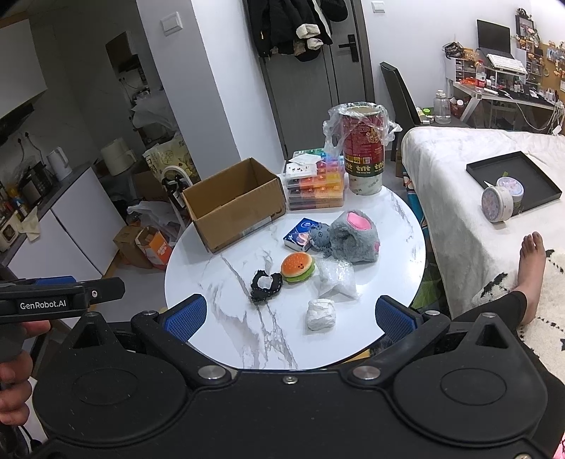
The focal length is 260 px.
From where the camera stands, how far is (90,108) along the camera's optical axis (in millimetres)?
1662

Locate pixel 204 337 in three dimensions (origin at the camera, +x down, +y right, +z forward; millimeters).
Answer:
(181, -150, 418)

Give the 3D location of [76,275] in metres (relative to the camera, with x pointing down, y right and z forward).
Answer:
(0.281, -1.431, 1.322)

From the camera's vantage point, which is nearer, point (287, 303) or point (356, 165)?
point (287, 303)

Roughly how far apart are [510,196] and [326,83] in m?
1.507

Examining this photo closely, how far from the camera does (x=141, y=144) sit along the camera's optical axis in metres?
1.960

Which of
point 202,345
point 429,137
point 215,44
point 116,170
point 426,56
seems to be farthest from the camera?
point 116,170

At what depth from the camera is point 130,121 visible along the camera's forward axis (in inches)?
71.49

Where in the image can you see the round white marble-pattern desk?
(396, 219)

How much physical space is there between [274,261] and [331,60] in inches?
67.57

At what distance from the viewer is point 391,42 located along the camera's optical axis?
55.86 inches

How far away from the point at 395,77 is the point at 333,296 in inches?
57.98

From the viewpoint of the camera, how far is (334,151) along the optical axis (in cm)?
55.2

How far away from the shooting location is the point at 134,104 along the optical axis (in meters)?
2.267

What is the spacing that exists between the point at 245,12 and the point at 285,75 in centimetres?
59.0

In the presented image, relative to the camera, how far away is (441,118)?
142.7cm

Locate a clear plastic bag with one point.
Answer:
(336, 128)

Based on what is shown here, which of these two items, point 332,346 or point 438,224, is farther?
point 438,224

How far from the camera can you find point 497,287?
575mm
